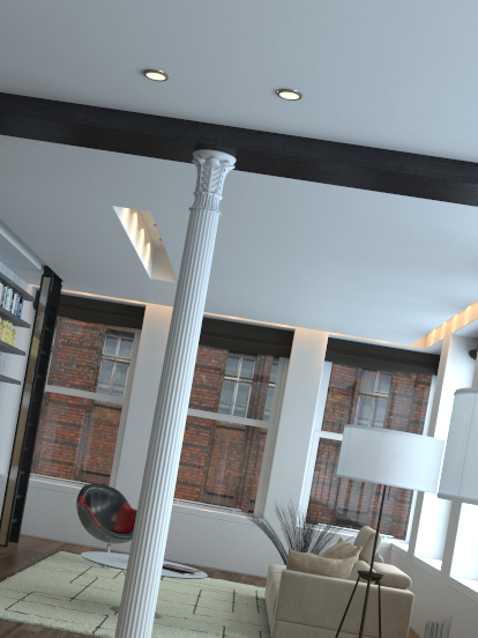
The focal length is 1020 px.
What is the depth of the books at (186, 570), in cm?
815.1
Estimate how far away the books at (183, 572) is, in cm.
813.1
